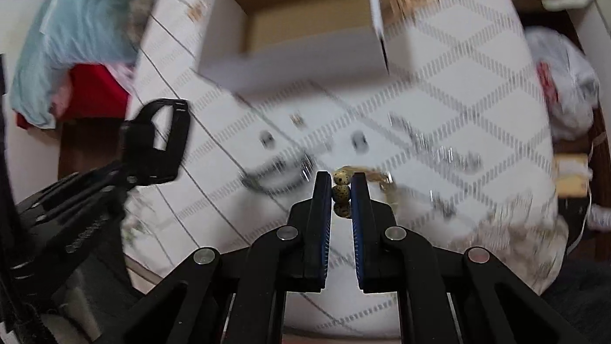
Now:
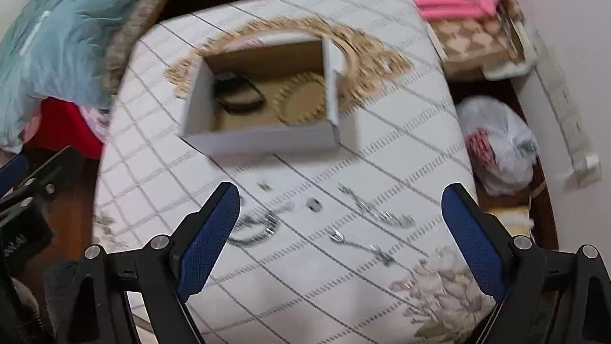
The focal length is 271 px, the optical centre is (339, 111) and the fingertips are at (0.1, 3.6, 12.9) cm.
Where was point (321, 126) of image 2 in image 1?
[365, 38]
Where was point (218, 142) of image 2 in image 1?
[243, 71]
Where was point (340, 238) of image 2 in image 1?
[391, 185]
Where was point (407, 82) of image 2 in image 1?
out of view
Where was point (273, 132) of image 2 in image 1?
[304, 49]
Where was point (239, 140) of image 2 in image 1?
[268, 66]
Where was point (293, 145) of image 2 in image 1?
[333, 67]
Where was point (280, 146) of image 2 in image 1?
[316, 69]
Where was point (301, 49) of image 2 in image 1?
out of view
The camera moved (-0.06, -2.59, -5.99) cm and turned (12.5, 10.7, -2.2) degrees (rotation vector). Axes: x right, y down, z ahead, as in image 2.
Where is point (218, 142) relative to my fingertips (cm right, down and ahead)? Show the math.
Match in image 1: (243, 71)
Lens distortion: too large to triangulate
Estimated depth ≈ 28.5 cm
Right of the camera ≈ -13.8 cm
Down from the camera ≈ 3.5 cm
Offset = (right, down, depth) − fingertips = (-13.8, 3.5, 28.5) − (0.1, 3.6, 12.9) = (-13.9, -0.1, 15.6) cm
Between the fingers? no
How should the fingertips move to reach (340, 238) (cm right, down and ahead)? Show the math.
Match in image 1: (391, 185)
Lens distortion: too large to triangulate
Estimated depth ≈ 27.4 cm
Right of the camera ≈ 0.1 cm
Down from the camera ≈ 14.0 cm
Offset = (right, down, depth) − fingertips = (0.1, 14.0, 27.4) − (0.1, 3.6, 12.9) = (0.0, 10.4, 14.5) cm
Between the fingers? no
